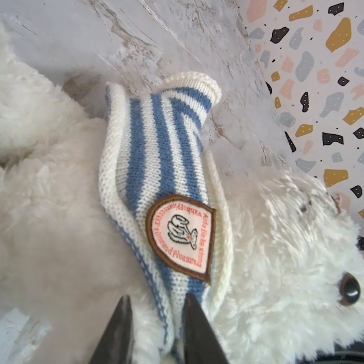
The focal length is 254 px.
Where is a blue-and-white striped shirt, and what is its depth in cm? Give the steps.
Pixel: (152, 148)
Edge pixels: (156, 93), (175, 347)
Apparent size = sqrt((175 - 156)**2 + (347 - 93)**2) = 255 px
Actual size ~ 13.2 cm
Distance from the camera = focal length * actual size / apparent size = 254 * 13.2 / 255 = 13.1 cm
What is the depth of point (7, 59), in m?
0.147
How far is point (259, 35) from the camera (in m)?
0.653
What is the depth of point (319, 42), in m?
0.580
